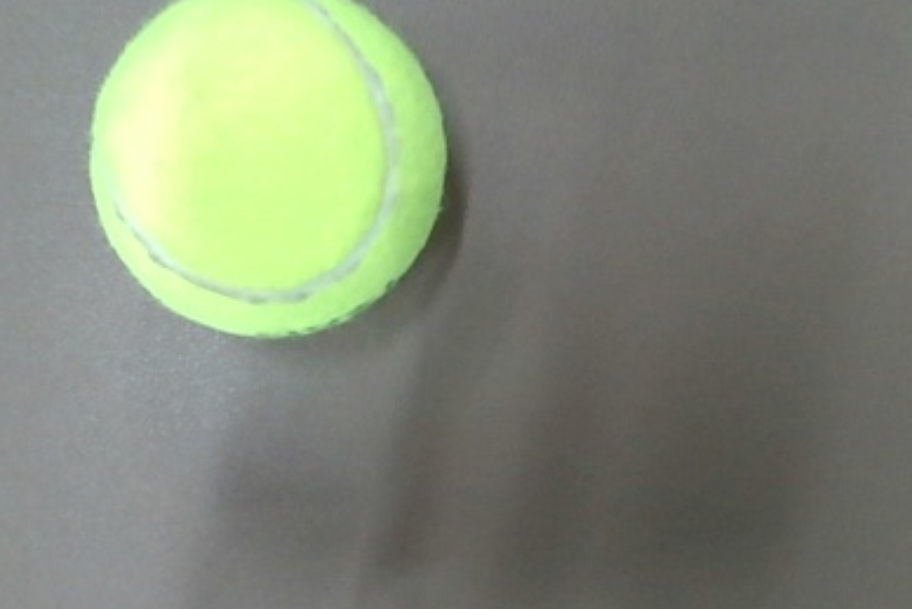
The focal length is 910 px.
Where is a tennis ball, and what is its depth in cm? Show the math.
Position in the image: (266, 123)
Opposite edges: (140, 31), (393, 283)
Span in pixels = sqrt((393 - 140)^2 + (283 - 31)^2) = 357 px
Real span ≈ 6.2 cm
Depth = focal length * real span / span in pixels = 910 * 6.2 / 357 = 15.8 cm
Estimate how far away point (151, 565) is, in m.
0.206
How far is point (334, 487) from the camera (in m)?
0.204
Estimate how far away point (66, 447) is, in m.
0.204
